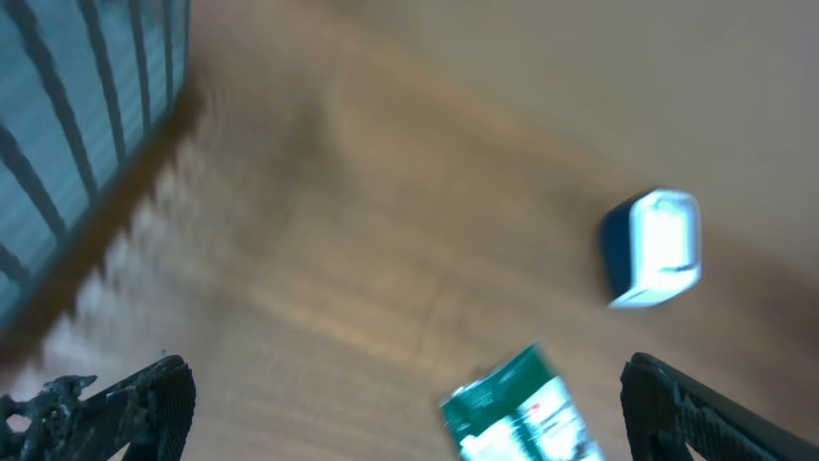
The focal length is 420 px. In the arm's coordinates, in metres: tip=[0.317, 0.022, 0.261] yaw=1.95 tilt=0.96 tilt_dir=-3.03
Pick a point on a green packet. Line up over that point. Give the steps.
Green packet: at (513, 420)
Where the gripper would land: (285, 414)
Error right in the picture ≈ 0.211 m
Error up in the picture ≈ 0.000 m
Picture right, in the arm's axes = (cos(yaw), sin(yaw)) = (cos(1.95), sin(1.95)) = (-0.370, 0.929)
Picture up, in the arm's axes = (-sin(yaw), cos(yaw)) = (-0.929, -0.370)
Move = error right × picture right + error up × picture up = 0.211 × (-0.370, 0.929) + 0.000 × (-0.929, -0.370) = (-0.078, 0.196) m
Goal = tip + move = (0.317, 0.022) + (-0.078, 0.196) = (0.239, 0.218) m
Length of the move = √((-0.078)² + 0.196²) = 0.211 m
Already lined up (within 0.02 m)? 0.211 ≥ 0.02, so no
